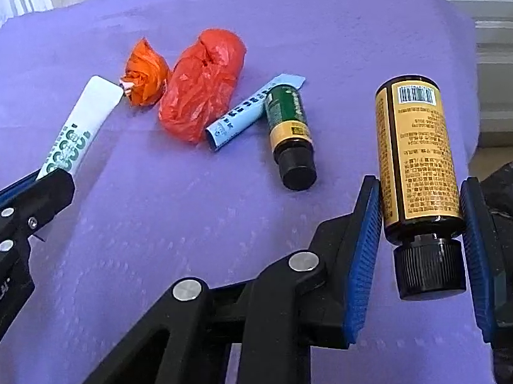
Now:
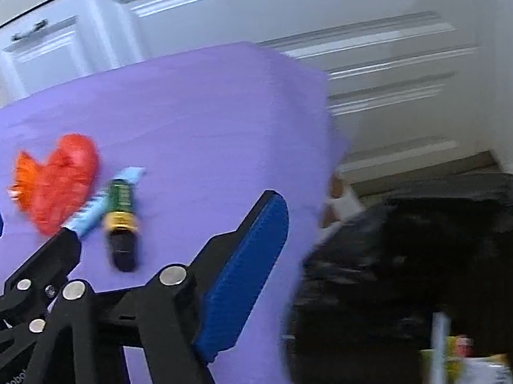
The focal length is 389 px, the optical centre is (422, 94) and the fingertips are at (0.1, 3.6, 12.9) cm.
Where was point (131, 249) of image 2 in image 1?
[308, 164]
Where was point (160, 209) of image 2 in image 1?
[326, 126]
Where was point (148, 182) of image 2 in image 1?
[309, 94]
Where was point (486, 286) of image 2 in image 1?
out of view
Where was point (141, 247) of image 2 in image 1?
[315, 164]
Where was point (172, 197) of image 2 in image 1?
[340, 115]
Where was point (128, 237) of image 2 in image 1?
[302, 151]
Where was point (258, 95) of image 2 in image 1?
[431, 26]
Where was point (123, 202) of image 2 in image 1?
[296, 110]
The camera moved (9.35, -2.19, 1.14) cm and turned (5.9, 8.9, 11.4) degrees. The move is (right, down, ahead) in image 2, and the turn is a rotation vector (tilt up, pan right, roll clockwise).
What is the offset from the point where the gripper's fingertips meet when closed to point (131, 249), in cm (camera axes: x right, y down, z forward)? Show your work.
In image 1: (308, 164)
Lens distortion: too large to triangulate
Estimated depth ≈ 16.6 cm
Right of the camera ≈ -17.0 cm
Down from the camera ≈ 9.1 cm
Offset = (right, down, depth) - fingertips = (-17.0, 9.1, 16.6) - (0.1, 3.6, 12.9) = (-17.1, 5.5, 3.7) cm
Would closing now pinch that exact spot? no
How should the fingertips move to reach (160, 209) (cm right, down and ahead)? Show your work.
In image 1: (326, 126)
Lens distortion: too large to triangulate
Estimated depth ≈ 20.9 cm
Right of the camera ≈ -17.6 cm
Down from the camera ≈ 7.7 cm
Offset = (right, down, depth) - fingertips = (-17.6, 7.7, 20.9) - (0.1, 3.6, 12.9) = (-17.7, 4.1, 8.0) cm
Would closing now pinch that exact spot? no
